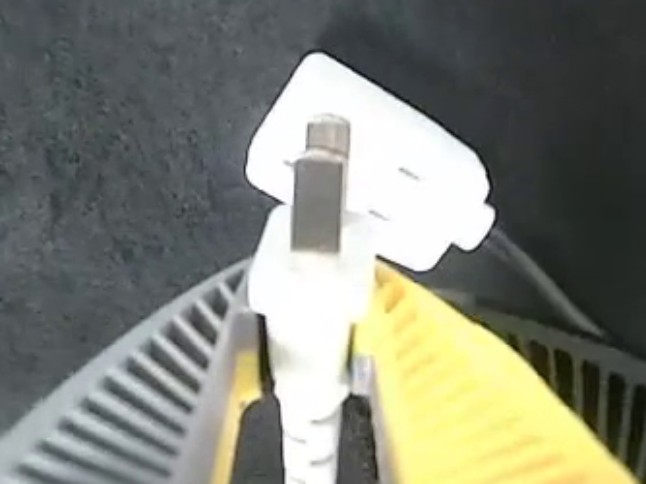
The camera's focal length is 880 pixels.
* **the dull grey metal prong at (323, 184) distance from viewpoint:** 11.5 centimeters.
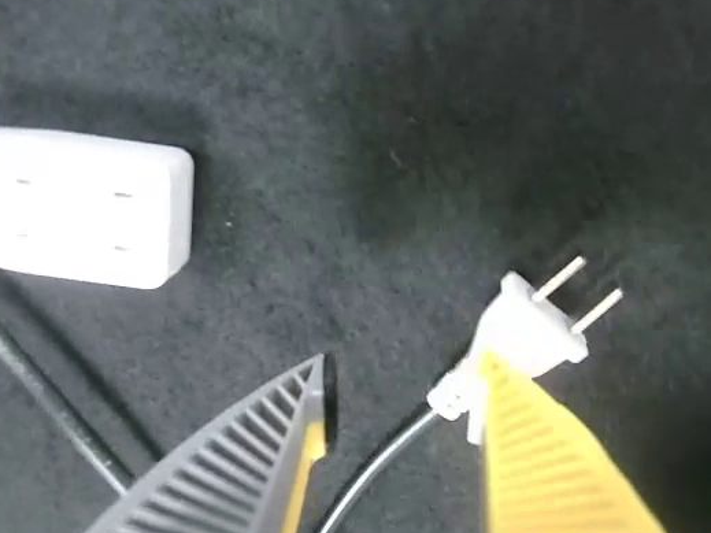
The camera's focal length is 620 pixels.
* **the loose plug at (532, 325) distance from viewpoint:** 14.4 centimeters.
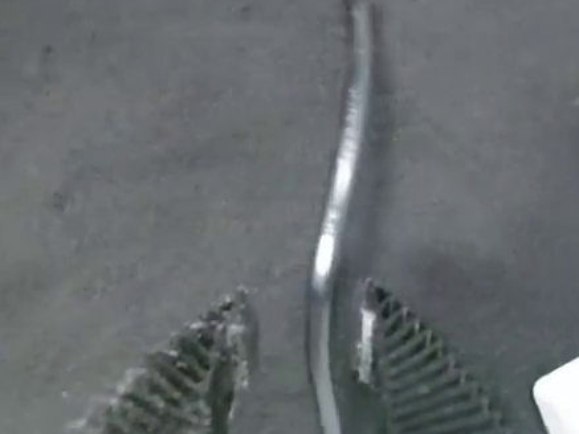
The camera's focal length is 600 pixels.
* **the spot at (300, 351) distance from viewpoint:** 15.8 centimeters.
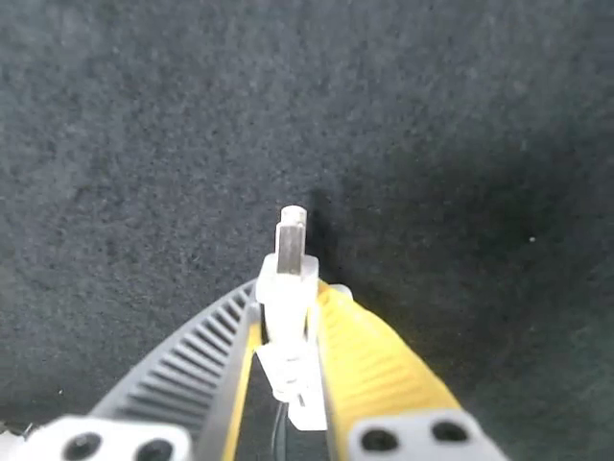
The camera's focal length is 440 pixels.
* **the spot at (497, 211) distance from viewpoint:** 11.3 centimeters.
